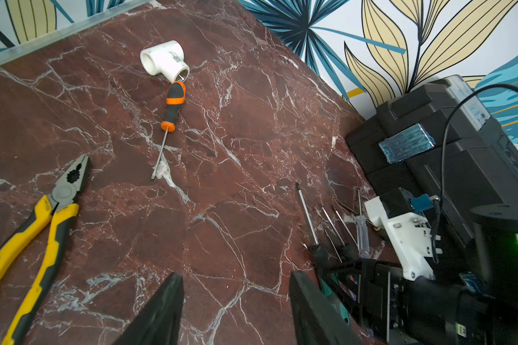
Input: Which way should the white T-shaped fitting slide to get closer to the centre of the photo, right or left?
Output: right
Input: A stop to keep the white T-shaped fitting from being shoved away by the gripper should go on which side of the white T-shaped fitting, right or left, in the camera's view?
Output: left
